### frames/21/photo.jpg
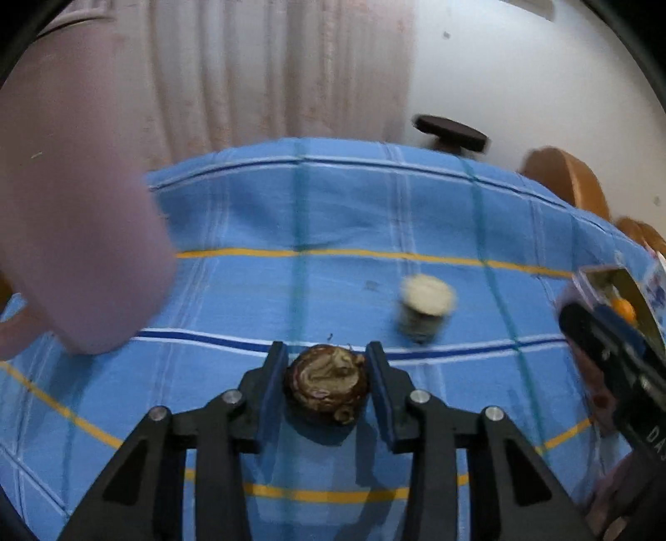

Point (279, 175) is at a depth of 7.7in.
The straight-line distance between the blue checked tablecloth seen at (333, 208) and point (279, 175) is 2.1in.
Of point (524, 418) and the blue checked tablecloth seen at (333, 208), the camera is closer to point (524, 418).
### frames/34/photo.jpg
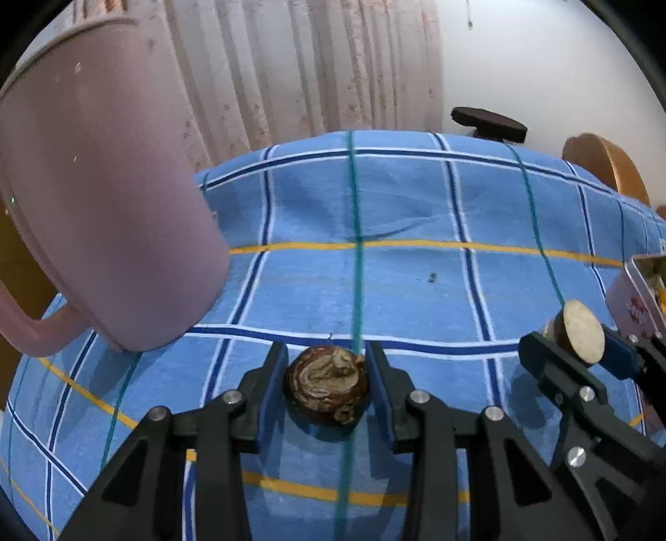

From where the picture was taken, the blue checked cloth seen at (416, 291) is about 6.0in away.
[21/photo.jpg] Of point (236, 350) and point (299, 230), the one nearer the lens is point (236, 350).
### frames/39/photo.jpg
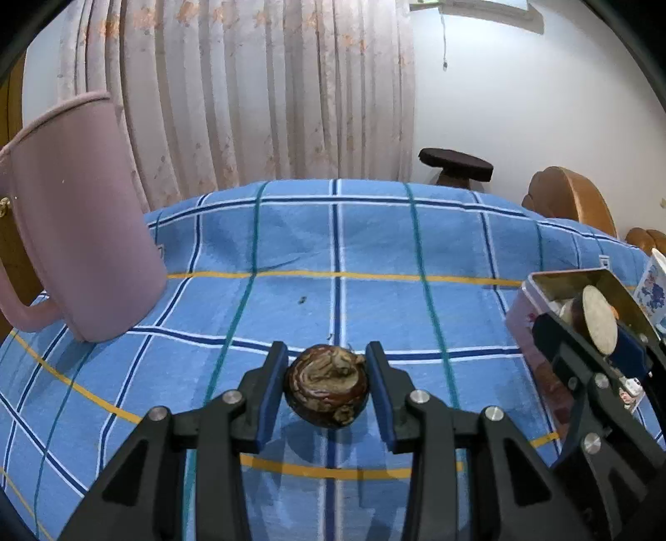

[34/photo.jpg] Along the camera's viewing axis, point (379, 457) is 3.7in out.
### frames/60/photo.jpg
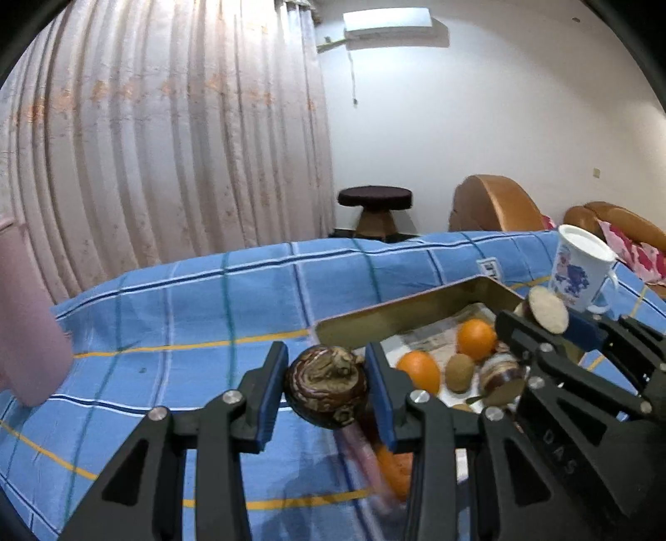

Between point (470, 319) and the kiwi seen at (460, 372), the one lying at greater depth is point (470, 319).
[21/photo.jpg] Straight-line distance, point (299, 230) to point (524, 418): 8.5in.
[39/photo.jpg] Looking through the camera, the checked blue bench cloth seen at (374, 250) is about 9.1in away.
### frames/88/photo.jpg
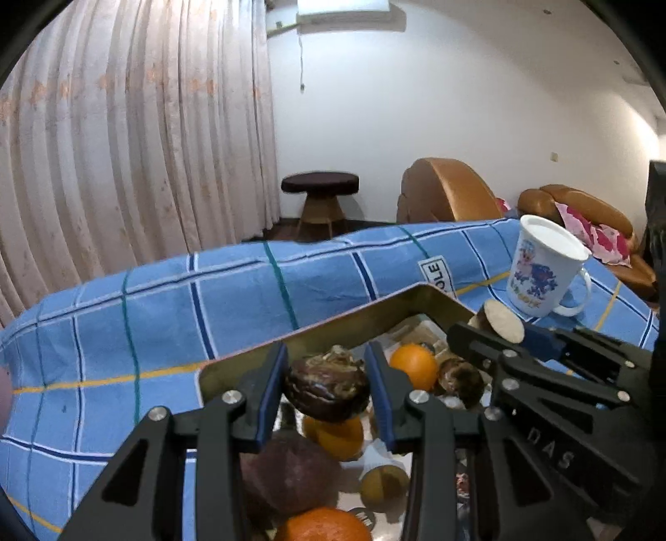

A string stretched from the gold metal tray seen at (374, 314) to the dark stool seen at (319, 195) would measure 69.5in.
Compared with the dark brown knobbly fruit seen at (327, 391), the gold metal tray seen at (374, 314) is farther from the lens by 4.2in.
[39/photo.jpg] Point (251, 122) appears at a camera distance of 33.8in.
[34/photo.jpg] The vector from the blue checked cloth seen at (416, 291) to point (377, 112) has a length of 55.7in.
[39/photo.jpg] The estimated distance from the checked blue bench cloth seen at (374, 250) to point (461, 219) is 3.8in.
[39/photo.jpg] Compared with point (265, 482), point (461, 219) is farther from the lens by 4.8in.
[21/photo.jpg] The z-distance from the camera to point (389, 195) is 7.7in.
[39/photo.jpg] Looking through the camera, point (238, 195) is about 10.1in away.
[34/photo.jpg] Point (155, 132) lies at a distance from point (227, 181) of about 4.7in.
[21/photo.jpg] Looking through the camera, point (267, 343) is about 5.7in away.
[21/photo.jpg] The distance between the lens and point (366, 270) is 7.3in.
